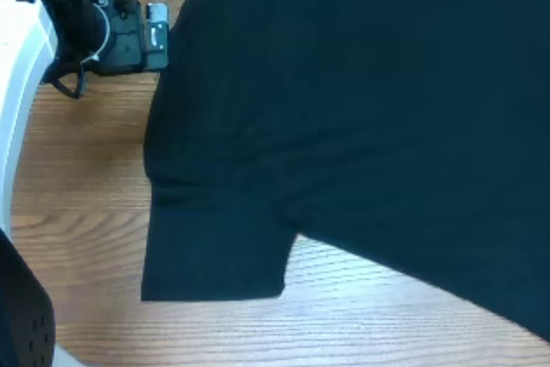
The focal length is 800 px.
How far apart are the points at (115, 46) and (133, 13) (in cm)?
3.4
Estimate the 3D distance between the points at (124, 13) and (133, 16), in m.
0.009
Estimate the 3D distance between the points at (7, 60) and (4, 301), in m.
0.157
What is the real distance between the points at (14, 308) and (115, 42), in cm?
33.2
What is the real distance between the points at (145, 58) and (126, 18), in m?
0.041
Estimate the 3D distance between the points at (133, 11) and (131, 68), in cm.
5.3
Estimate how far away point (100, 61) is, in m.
0.726
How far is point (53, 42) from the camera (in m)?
0.560
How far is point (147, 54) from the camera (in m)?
0.744
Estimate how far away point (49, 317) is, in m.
0.498
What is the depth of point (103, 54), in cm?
72.3
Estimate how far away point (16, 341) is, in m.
0.442
